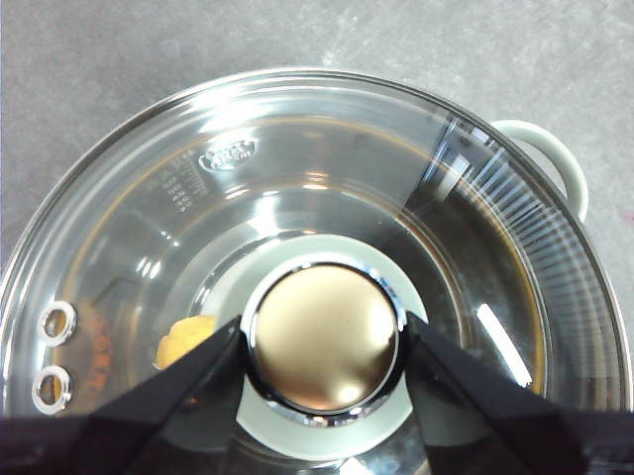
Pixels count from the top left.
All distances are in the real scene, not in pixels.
range the spot at (46, 122) to the spot at (70, 25) ... 8.3 centimetres.
the spot at (492, 53) camera range ... 37.6 centimetres.
depth separation the spot at (351, 244) to the spot at (52, 46) ... 21.9 centimetres.
direct distance the spot at (39, 409)–the spot at (492, 53) ... 38.9 centimetres.
larger camera distance the spot at (9, 414) or the spot at (46, 122) ... The spot at (46, 122).
Euclidean the spot at (9, 414)–the spot at (351, 244) ... 14.1 centimetres.
